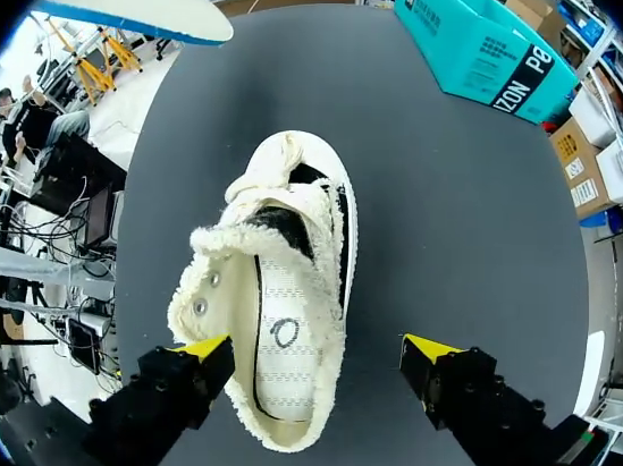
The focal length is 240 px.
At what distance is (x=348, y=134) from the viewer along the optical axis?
0.24 meters

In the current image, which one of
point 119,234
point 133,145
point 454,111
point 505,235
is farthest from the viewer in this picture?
point 133,145

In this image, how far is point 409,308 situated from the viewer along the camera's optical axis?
0.19 metres

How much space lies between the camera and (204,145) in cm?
25.1

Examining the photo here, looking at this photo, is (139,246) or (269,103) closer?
(139,246)

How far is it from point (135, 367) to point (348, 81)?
0.44m

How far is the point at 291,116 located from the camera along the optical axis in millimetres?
254

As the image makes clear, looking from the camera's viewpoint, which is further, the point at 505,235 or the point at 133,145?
the point at 133,145

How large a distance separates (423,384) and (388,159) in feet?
0.71

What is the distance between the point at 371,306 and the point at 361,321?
0.051 feet

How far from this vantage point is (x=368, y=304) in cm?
19.6

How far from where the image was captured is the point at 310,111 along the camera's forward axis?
0.26 m

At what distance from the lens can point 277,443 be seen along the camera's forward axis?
4.95 inches

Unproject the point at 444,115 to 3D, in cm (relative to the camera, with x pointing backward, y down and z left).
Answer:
(-25.1, -15.8, -17.3)

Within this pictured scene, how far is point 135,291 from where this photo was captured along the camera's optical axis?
0.683ft

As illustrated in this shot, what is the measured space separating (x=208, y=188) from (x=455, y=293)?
10.70 inches

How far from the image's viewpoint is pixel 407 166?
231mm

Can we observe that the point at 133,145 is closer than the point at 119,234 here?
No

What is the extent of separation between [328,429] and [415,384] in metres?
0.15

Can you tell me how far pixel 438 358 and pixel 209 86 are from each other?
394 mm

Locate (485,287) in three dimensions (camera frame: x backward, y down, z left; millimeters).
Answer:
(-193, 53, -178)

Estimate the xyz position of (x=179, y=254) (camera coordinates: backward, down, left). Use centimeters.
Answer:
(-21.7, 2.0, 13.4)

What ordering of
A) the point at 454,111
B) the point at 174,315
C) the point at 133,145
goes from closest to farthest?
1. the point at 174,315
2. the point at 454,111
3. the point at 133,145
